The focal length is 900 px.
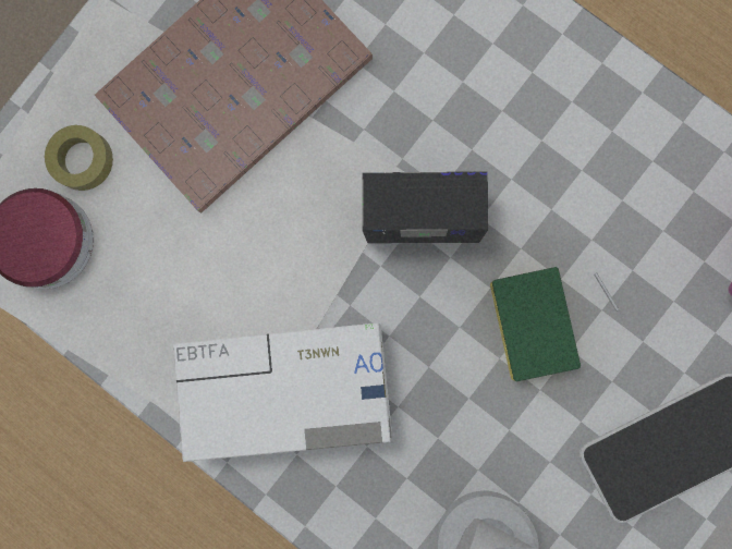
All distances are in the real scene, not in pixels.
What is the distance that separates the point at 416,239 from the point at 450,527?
0.236 metres

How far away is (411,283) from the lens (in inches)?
30.72

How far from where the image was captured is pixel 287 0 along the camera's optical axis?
0.788 meters

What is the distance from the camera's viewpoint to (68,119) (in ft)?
2.638

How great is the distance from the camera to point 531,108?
2.582 ft

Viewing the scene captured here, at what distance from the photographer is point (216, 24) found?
0.789 meters

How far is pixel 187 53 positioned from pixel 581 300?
40.3 centimetres

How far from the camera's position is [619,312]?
2.527 ft

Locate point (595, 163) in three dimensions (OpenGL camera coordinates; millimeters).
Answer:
(198, 95, -781)

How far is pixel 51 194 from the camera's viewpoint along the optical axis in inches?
30.12

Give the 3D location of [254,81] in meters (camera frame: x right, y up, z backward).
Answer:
(-0.097, 0.168, -0.784)

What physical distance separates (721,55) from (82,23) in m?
1.111

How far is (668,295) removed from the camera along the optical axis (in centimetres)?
76.9

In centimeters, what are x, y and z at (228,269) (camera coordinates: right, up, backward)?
(-12.0, 0.4, -78.7)

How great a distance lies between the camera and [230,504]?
149.5cm
